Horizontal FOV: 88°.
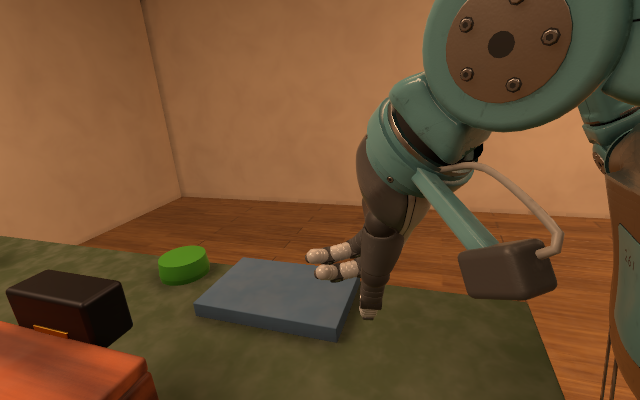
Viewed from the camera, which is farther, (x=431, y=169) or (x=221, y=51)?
(x=221, y=51)

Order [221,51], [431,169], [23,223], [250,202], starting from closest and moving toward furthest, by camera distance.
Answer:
[431,169]
[23,223]
[221,51]
[250,202]

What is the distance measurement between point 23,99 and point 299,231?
239.1 cm

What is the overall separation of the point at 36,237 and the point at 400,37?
3.444 meters

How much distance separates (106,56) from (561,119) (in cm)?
409.4

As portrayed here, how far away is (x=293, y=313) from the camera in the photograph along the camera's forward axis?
0.574 m

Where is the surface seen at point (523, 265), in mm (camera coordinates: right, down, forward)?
(65, 21, 105)

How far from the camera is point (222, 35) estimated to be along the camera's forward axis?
3.367 m

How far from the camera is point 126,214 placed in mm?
3476

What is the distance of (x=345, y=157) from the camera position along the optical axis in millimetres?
3374

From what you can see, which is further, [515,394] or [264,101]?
[264,101]

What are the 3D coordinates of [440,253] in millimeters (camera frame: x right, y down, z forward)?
(883, 392, 2438)

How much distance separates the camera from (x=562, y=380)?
1.378 metres

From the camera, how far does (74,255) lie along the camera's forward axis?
917mm

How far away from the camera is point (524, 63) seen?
115 millimetres

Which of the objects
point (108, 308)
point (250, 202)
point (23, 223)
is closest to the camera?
point (108, 308)

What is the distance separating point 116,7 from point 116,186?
175.6cm

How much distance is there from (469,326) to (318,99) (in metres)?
2.974

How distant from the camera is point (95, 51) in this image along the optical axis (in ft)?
10.121

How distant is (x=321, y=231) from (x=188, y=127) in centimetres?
211.7

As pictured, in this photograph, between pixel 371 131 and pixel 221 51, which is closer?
pixel 371 131

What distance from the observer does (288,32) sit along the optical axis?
10.330ft

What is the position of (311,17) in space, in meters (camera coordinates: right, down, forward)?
(-0.078, -1.668, 3.039)
